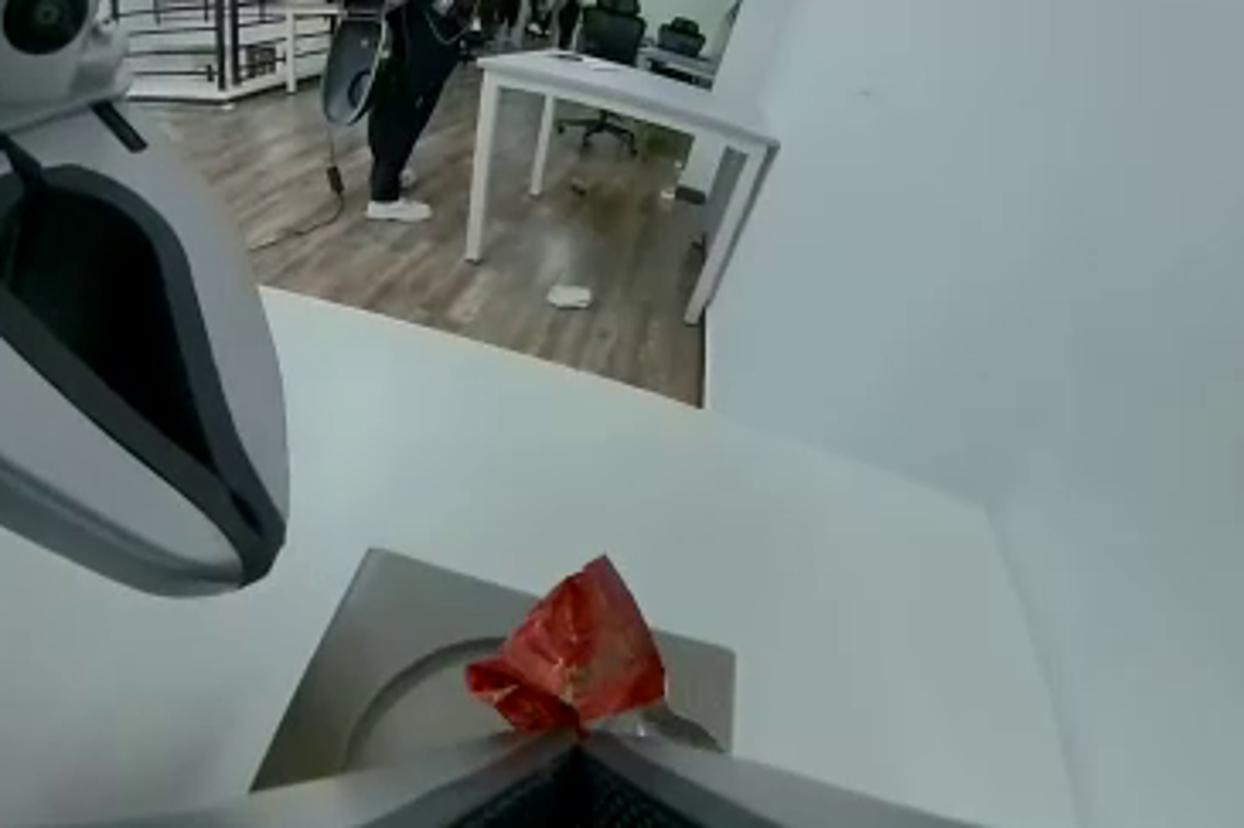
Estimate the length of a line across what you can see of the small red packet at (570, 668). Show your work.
Real size ≈ 4.2 cm
Opposite edges: (501, 714), (643, 620)
Size in the image = sqrt((643 - 501)^2 + (714 - 620)^2) = 170 px
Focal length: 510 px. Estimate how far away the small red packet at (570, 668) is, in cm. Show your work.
Depth = focal length * real size / size in the image = 510 * 4.2 / 170 = 12.6 cm
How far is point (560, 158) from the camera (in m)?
3.128
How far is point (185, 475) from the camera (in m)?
0.079
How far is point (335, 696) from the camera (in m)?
0.118
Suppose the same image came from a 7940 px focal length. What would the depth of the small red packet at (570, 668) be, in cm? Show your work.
Depth = focal length * real size / size in the image = 7940 * 4.2 / 170 = 196.2 cm
